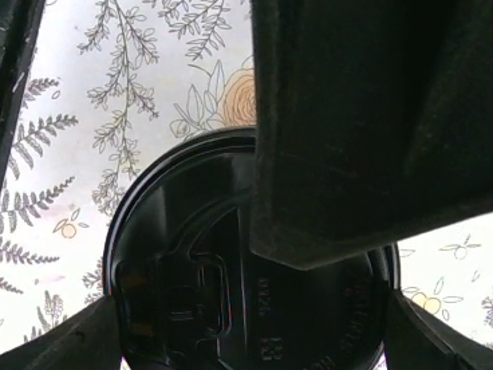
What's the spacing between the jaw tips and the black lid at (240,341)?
My estimate: 0.011 meters.
